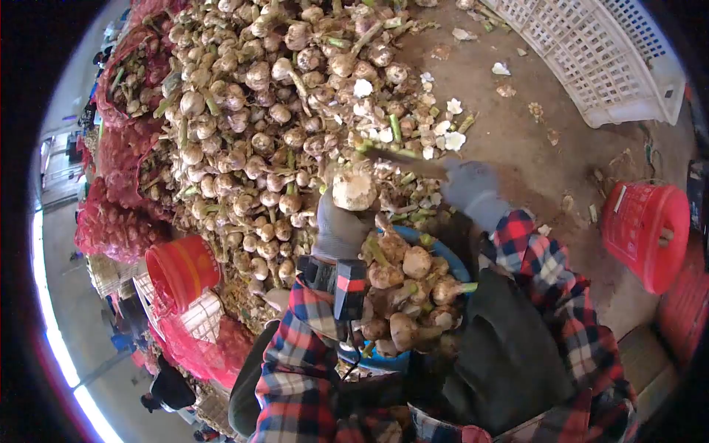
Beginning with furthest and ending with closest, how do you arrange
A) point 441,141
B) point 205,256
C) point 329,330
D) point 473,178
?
point 205,256, point 441,141, point 473,178, point 329,330

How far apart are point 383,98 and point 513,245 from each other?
1.245 ft

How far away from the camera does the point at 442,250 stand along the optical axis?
1.271 ft

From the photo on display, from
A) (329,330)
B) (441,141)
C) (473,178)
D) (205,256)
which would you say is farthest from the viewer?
(205,256)

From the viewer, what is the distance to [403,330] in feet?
1.046

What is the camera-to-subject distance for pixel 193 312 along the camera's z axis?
2.105 ft

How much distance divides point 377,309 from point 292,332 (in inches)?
6.87

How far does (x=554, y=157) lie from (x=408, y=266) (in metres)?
0.426

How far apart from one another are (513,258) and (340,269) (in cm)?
21.9

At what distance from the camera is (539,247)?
236 mm

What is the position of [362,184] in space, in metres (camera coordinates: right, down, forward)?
(-0.015, -0.045, 0.267)

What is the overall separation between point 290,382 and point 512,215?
34.6 cm

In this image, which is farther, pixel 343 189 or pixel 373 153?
pixel 373 153

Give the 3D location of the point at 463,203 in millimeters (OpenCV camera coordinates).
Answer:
(125, -28, 307)

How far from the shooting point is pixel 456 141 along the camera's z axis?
435mm

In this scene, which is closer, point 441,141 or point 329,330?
point 329,330

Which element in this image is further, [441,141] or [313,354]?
[441,141]

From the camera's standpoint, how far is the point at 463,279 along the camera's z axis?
384 millimetres

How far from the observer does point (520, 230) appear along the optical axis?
24.9 cm

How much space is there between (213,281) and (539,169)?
3.647ft

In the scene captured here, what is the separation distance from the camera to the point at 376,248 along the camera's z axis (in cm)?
35.0

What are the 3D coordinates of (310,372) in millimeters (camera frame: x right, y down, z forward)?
(-80, 186, 229)

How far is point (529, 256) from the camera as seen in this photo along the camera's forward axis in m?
0.243
